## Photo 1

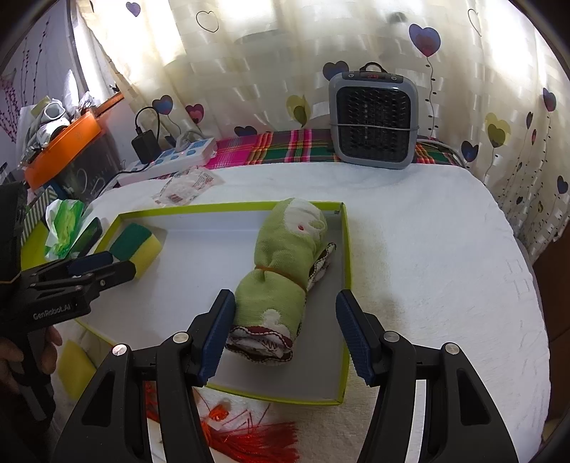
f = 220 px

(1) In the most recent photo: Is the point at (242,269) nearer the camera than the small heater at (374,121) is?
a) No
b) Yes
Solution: b
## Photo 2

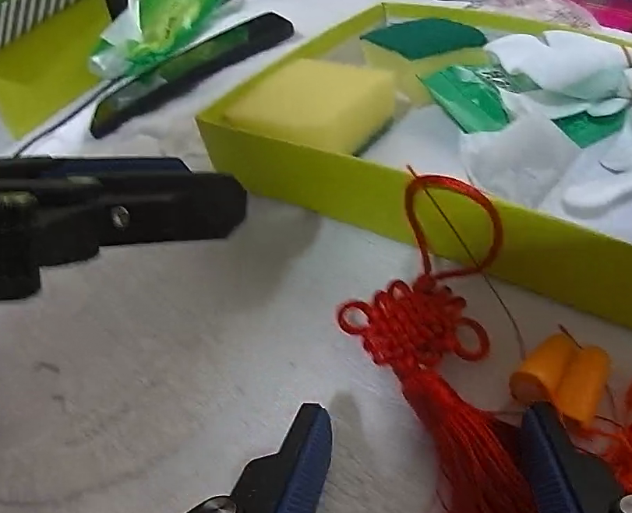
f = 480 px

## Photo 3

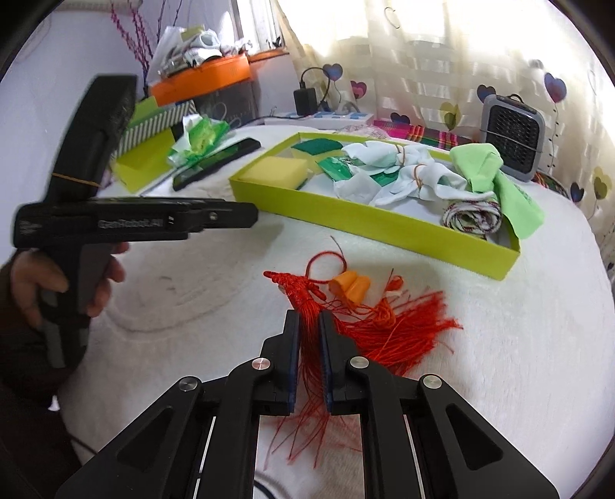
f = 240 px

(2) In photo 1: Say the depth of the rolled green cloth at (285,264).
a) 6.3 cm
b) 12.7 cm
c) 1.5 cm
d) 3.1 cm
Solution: b
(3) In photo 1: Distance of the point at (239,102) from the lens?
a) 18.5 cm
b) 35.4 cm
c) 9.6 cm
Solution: b
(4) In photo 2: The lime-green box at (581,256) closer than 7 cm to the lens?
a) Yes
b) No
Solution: b
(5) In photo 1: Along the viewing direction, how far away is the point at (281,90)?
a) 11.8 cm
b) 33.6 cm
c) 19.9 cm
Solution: b
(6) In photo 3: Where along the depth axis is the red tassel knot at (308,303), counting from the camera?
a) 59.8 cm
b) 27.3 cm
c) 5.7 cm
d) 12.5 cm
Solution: d
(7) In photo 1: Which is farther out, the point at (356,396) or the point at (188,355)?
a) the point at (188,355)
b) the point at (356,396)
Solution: b
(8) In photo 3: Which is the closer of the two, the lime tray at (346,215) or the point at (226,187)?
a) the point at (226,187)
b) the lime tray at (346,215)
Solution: b
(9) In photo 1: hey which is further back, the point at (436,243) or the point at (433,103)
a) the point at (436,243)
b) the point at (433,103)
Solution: b
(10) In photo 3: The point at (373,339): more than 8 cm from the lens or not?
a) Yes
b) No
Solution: a
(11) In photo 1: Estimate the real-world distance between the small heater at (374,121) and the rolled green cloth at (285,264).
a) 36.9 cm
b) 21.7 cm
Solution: b
